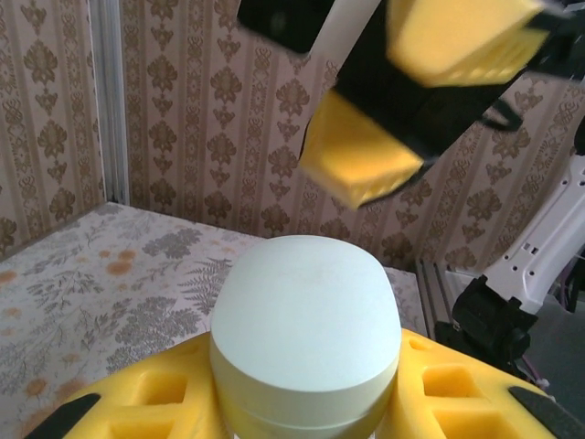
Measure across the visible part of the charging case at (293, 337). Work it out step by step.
Real span ≈ 3.5 cm
Edge pixels: (211, 337), (400, 337)
Apparent span = 400 - 211 = 189 px
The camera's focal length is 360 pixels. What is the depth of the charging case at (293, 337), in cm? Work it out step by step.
Depth = focal length · real span / apparent span = 360 · 3.5 / 189 = 6.7 cm
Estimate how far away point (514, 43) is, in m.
0.10
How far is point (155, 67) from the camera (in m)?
0.74
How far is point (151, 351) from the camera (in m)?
0.47
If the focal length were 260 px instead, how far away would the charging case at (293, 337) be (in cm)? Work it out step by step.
Depth = focal length · real span / apparent span = 260 · 3.5 / 189 = 4.8 cm
